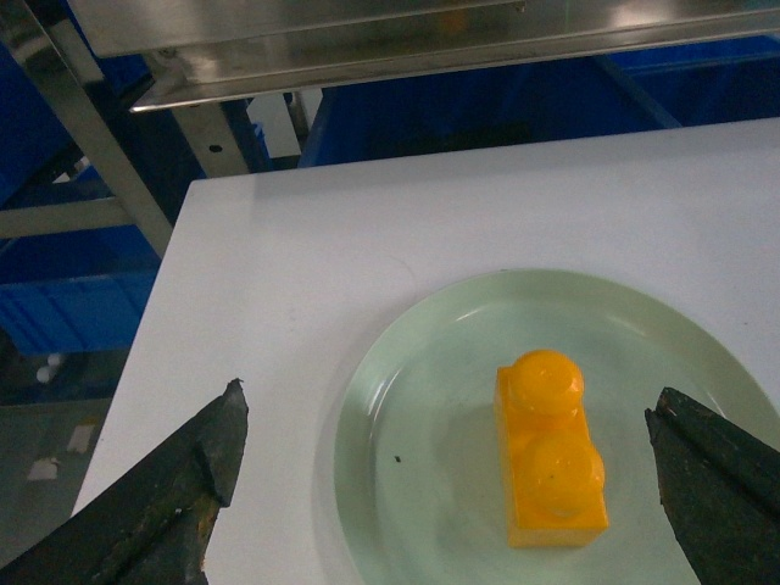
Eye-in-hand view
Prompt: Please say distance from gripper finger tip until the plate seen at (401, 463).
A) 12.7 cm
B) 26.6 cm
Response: A) 12.7 cm

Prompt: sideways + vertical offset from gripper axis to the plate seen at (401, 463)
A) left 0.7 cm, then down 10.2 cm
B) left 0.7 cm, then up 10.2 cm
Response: A) left 0.7 cm, then down 10.2 cm

